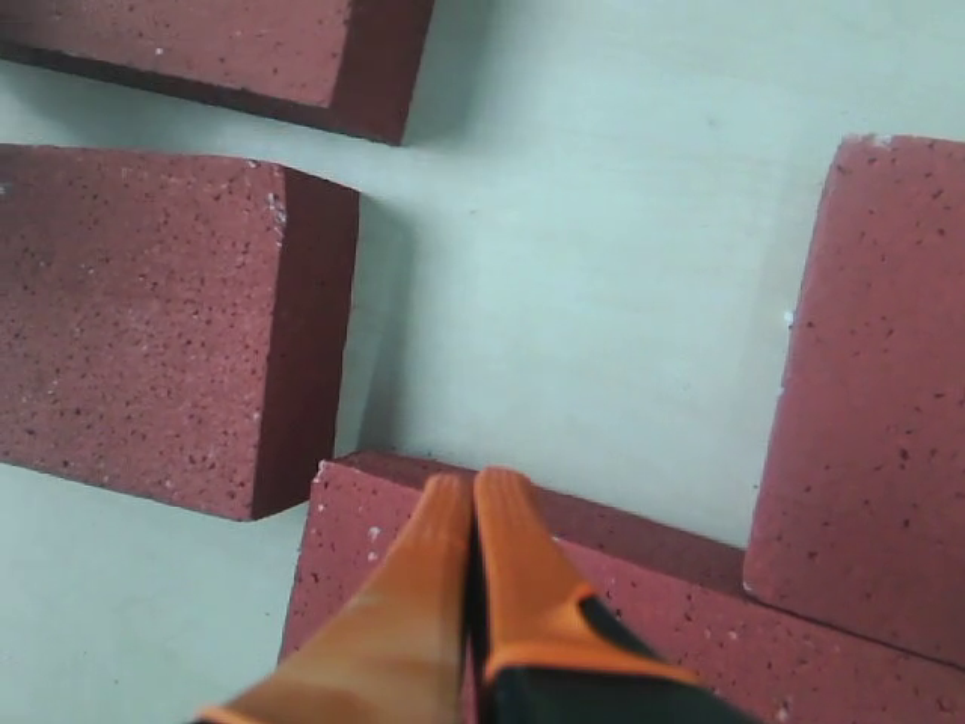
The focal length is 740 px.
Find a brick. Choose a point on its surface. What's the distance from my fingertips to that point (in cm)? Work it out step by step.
Where the fingertips would meet: pixel (476, 527), depth ≈ 12.0 cm
Brick: pixel (175, 287), depth ≈ 25.2 cm
Forward = object depth - fingertip depth = 25.2 - 12.0 = 13.2 cm
Right of the fingertips ≈ -10.2 cm
Down from the fingertips ≈ -4.6 cm
Total distance = sqrt(forward^2 + right^2 + down^2) = sqrt(13.2^2 + (-10.2)^2 + (-4.6)^2) = 17.3 cm
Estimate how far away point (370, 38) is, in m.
0.243
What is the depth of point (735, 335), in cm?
23.6
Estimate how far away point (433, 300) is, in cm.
27.3
